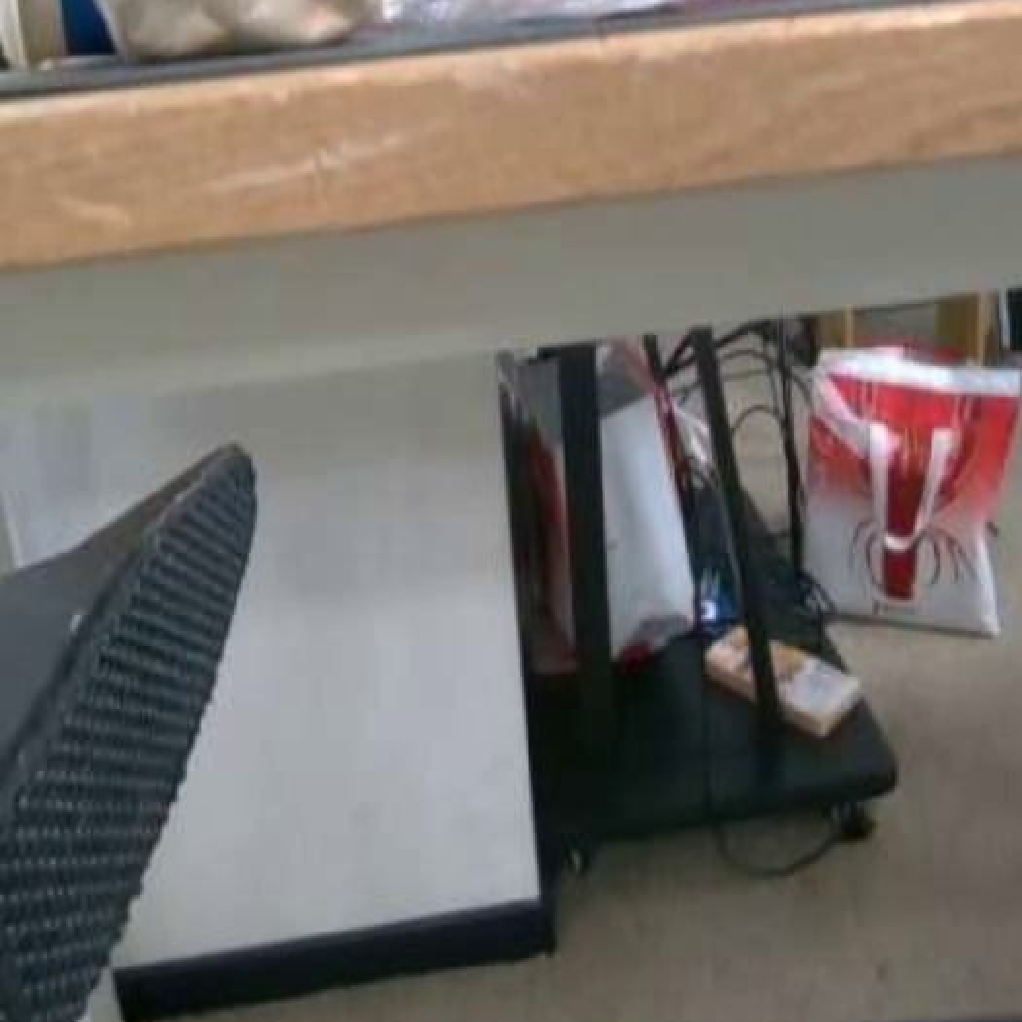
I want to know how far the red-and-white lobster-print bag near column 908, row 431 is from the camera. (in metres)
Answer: 1.398 m
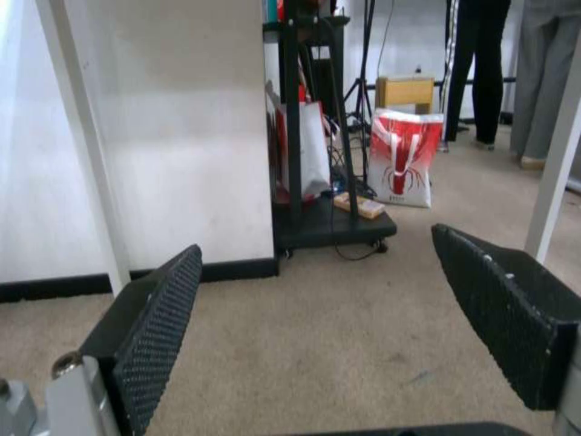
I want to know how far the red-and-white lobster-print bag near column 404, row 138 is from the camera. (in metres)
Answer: 1.289 m
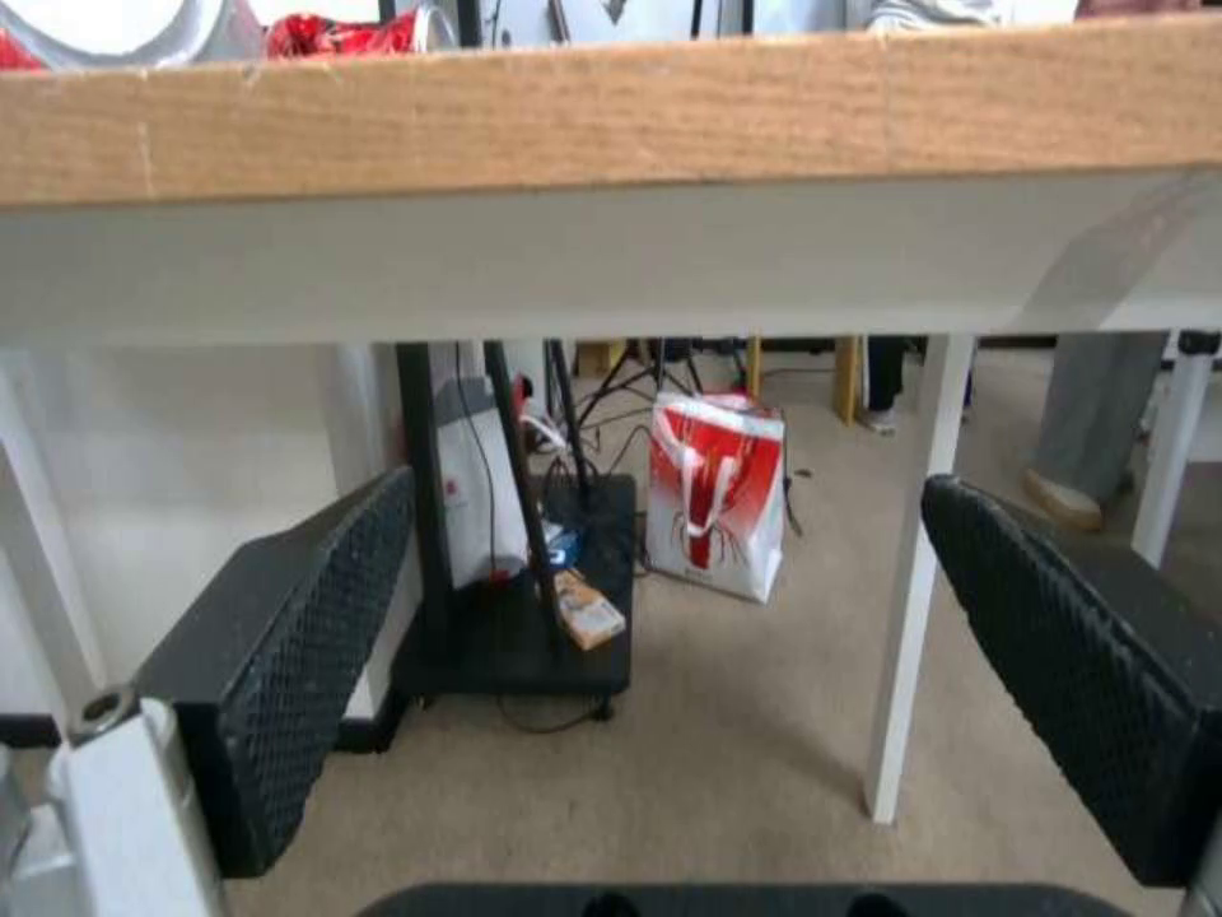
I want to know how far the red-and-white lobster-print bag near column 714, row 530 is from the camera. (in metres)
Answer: 1.340 m
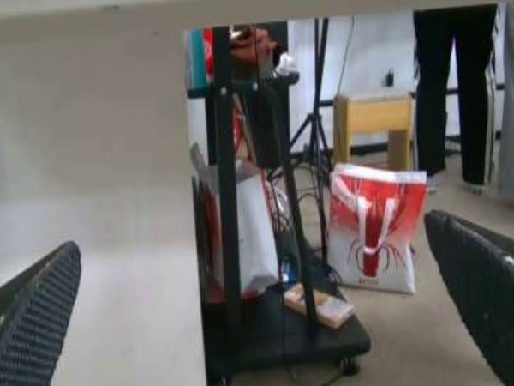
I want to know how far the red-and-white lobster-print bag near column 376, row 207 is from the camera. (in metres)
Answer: 1.363 m
